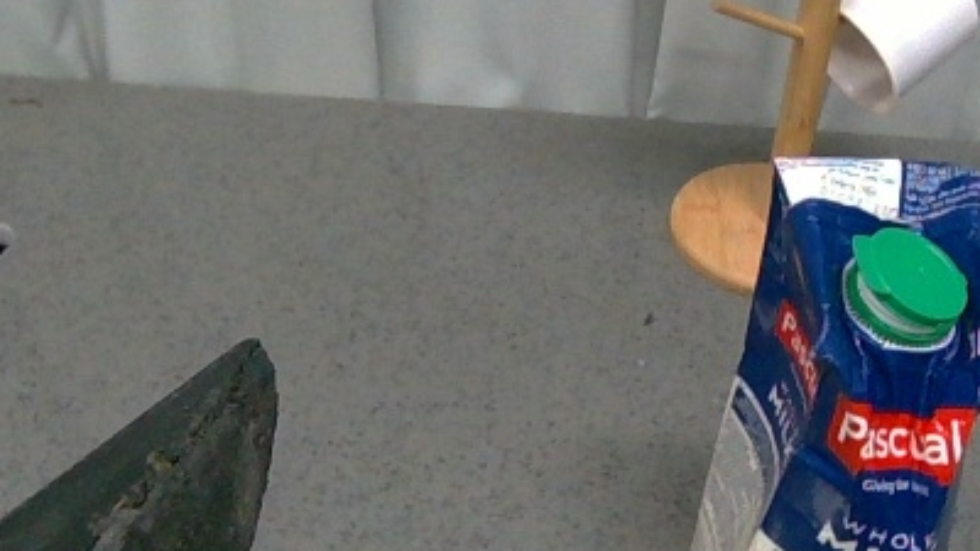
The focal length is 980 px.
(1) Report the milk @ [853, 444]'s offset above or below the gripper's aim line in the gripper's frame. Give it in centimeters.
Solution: down by 11.4 centimeters
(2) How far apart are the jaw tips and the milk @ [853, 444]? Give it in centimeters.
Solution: about 16.8 centimeters
